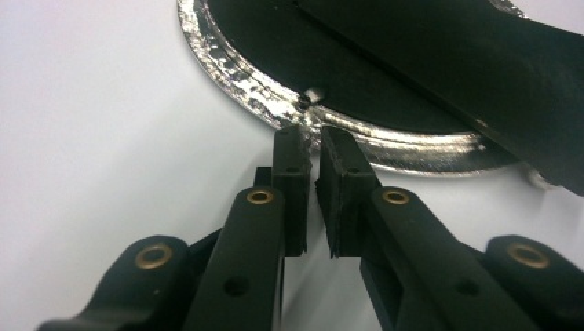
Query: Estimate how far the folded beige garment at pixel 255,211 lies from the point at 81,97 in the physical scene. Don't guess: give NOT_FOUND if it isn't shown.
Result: NOT_FOUND
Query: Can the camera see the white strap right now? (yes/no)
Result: No.
